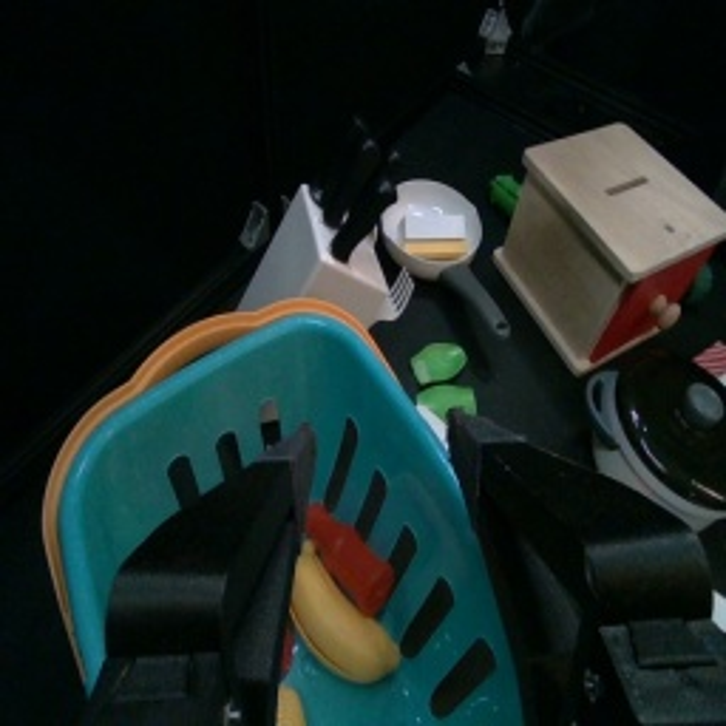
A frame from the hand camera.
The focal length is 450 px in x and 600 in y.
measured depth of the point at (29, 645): 288 millimeters
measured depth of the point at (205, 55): 355 millimeters
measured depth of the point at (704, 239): 391 millimeters
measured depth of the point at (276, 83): 421 millimeters
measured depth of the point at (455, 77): 719 millimeters
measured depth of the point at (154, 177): 355 millimeters
